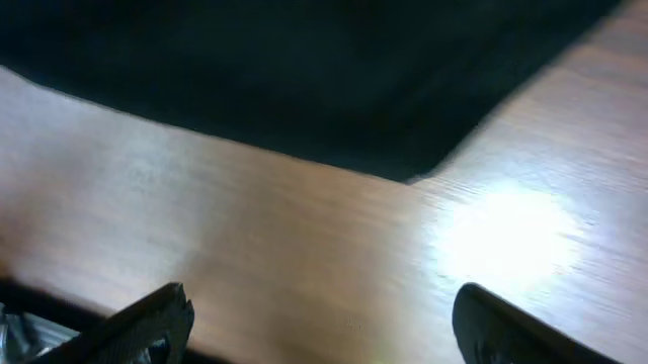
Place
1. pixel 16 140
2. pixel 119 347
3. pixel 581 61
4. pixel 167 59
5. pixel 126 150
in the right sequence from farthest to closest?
pixel 16 140
pixel 126 150
pixel 167 59
pixel 581 61
pixel 119 347

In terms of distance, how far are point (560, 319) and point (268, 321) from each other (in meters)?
0.196

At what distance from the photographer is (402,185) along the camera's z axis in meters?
0.170

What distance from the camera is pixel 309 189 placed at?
186 mm

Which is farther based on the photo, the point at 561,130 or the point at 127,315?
the point at 561,130

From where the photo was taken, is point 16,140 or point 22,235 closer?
point 16,140

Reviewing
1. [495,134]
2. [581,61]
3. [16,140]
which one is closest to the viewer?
[581,61]

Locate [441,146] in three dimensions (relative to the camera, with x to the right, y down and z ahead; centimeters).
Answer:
(5.7, -1.6, 15.5)

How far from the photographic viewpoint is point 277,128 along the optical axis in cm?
17.2

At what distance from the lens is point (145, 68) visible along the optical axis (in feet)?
0.567

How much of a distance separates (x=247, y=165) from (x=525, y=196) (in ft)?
0.476

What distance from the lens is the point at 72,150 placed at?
0.714 ft

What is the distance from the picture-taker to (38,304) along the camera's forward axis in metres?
0.327

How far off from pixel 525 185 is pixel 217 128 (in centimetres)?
16.0

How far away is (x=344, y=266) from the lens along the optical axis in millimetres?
209

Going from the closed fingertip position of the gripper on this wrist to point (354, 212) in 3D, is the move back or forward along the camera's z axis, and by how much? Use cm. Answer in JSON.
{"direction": "forward", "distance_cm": 9.2}

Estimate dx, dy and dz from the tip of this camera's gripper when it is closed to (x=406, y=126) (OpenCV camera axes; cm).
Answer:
(4.0, -6.0, 6.0)

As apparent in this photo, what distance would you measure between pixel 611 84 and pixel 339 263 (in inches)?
6.24

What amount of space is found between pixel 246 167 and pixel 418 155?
95 millimetres

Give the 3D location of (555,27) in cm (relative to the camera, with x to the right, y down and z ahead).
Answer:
(8.8, -5.7, 12.2)

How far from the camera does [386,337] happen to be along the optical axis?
23.4 centimetres

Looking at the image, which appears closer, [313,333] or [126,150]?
[126,150]

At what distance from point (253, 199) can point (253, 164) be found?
2.5cm

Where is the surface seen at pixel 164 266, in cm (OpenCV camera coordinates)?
(-12.3, 6.7, 25.7)

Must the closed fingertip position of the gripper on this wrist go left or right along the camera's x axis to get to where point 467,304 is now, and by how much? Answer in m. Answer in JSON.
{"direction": "right", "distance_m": 0.039}

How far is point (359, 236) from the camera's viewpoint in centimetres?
19.4

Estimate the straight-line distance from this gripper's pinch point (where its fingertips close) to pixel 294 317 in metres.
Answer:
0.171
